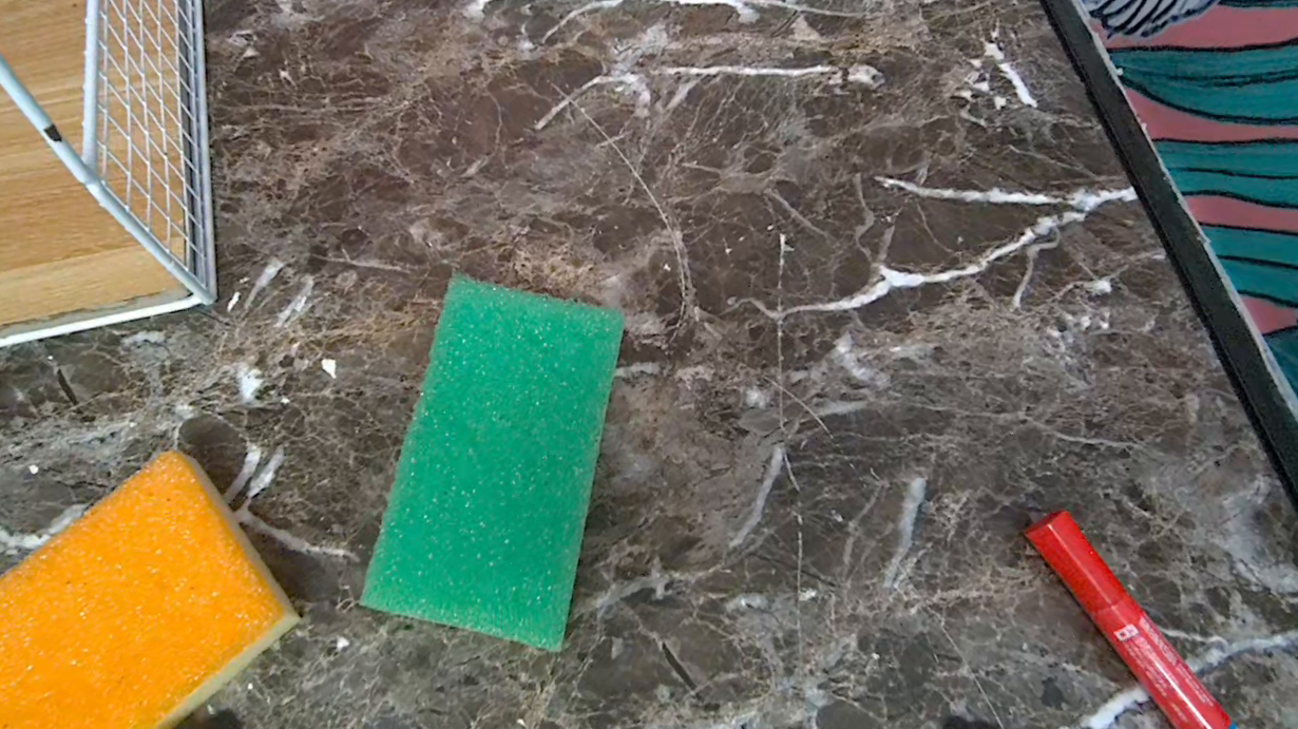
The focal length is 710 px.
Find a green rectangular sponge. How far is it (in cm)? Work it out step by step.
Pixel: (493, 457)
Edge pixels: (460, 627), (537, 295)
Size in pixels = sqrt((537 - 460)^2 + (627 - 295)^2) = 341 px
Actual size: about 11.3 cm
Depth = focal length * actual size / size in pixels = 710 * 11.3 / 341 = 23.5 cm
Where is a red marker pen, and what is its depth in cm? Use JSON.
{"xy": [1156, 654], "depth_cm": 23.8}
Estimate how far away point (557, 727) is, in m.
0.237
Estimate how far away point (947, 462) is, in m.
0.274
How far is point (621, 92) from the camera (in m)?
0.334
